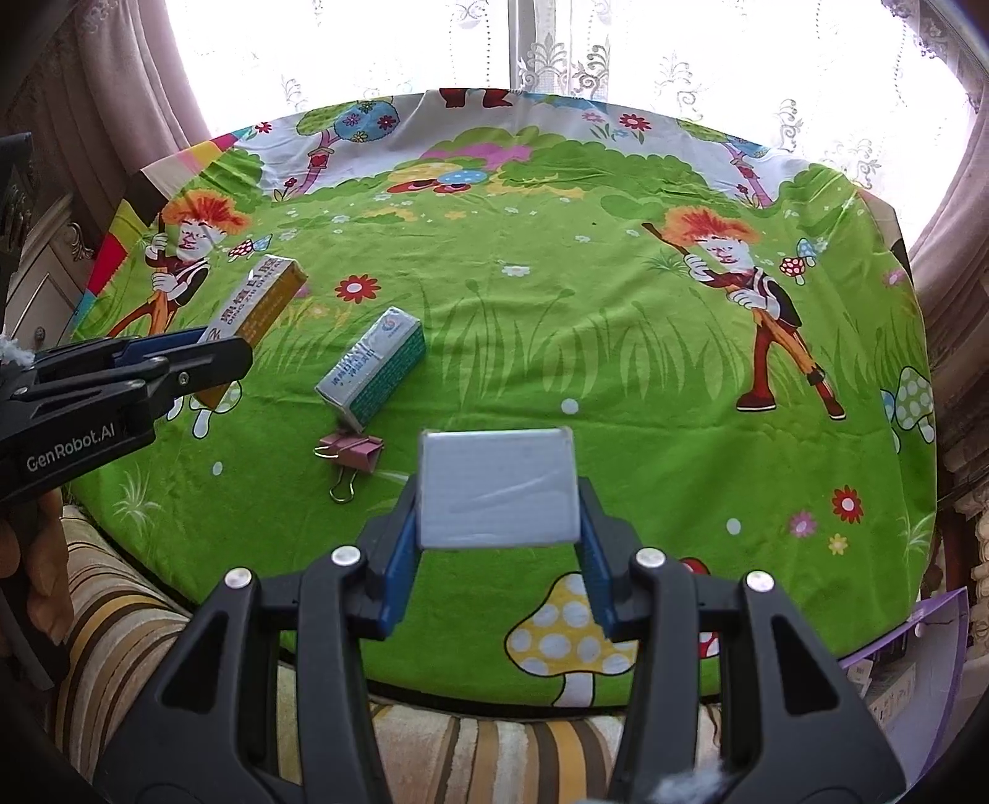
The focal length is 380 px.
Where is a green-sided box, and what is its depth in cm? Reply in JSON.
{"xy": [373, 367], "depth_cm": 19.9}
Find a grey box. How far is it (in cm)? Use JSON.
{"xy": [499, 489], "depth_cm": 9.9}
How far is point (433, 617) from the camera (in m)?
0.156
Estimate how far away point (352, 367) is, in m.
0.198
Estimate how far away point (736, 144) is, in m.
0.398
